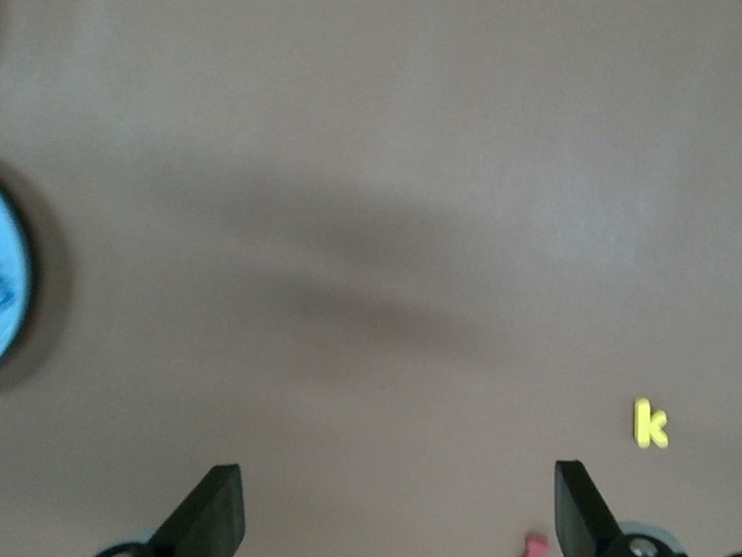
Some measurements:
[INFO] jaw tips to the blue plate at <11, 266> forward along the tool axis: 219 millimeters
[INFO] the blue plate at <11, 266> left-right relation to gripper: left
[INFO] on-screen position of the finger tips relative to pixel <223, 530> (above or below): above
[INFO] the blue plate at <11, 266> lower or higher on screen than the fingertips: higher
